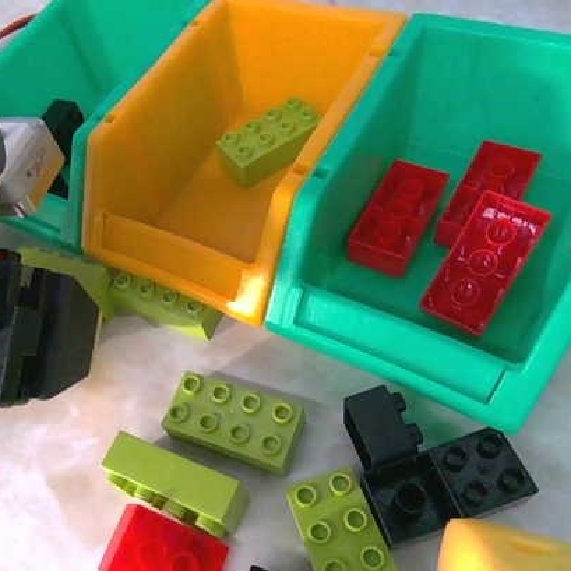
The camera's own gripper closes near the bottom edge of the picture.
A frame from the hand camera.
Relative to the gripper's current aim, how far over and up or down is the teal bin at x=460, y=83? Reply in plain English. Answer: 13.9 centimeters to the right and 7.0 centimeters up should do it.
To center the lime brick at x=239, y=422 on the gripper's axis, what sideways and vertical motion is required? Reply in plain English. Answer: In gripper coordinates, pointing the fingers straight at the lime brick at x=239, y=422 calls for a shift of 1.7 centimeters to the right and 7.7 centimeters down.
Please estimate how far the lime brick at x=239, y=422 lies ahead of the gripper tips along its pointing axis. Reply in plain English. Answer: 15.1 centimeters.
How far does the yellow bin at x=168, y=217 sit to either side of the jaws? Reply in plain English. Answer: Maybe 2.3 centimeters to the left.
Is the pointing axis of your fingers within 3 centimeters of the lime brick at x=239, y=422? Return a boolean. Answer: false
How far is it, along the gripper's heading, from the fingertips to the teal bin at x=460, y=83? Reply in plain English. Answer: About 25.6 centimeters.
